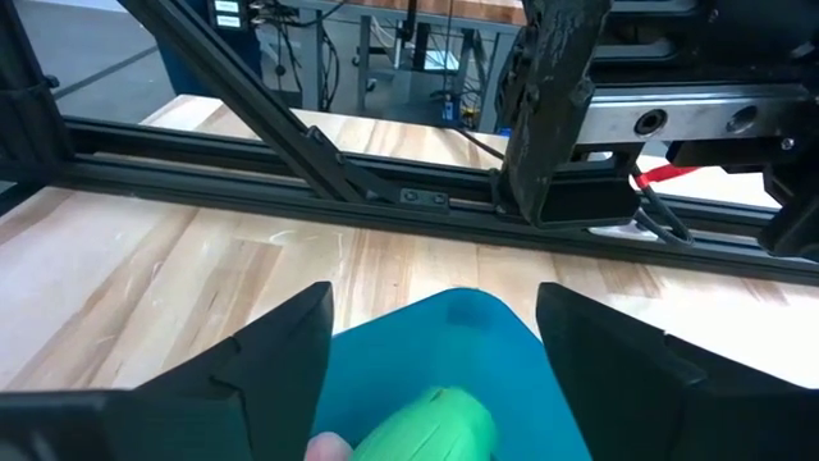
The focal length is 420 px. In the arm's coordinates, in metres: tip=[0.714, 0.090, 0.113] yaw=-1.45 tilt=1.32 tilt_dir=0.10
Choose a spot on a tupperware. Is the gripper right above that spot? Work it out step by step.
Tupperware: pixel (443, 325)
Where the gripper would land: (422, 420)
Gap right in the image ≈ 0.010 m
Gap up in the image ≈ 0.043 m
Image right, in the arm's axes = (cos(yaw), sin(yaw)) = (cos(-1.45), sin(-1.45)) = (0.121, -0.993)
Image up, in the arm's axes = (-sin(yaw), cos(yaw)) = (0.993, 0.121)
Move = gap right × image right + gap up × image up = 0.010 × (0.121, -0.993) + 0.043 × (0.993, 0.121) = (0.044, -0.005) m
Target = tip + move = (0.714, 0.090) + (0.044, -0.005) = (0.758, 0.085) m
Distance to move = √(0.044² + (-0.005)²) = 0.044 m
Lined up (within 0.02 m)? 0.044 ≥ 0.02, so no
